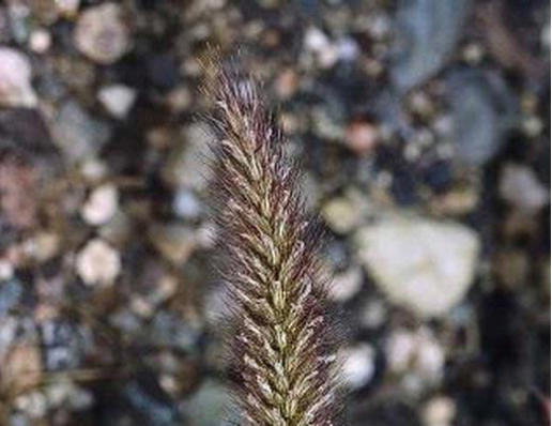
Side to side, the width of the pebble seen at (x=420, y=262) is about 27 millimetres.
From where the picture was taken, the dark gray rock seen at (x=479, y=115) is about 507 millimetres away.
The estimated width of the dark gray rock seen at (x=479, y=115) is 14 millimetres.
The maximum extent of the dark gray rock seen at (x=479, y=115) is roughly 21 millimetres.
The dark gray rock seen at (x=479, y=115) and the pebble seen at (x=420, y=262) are 35 millimetres apart.
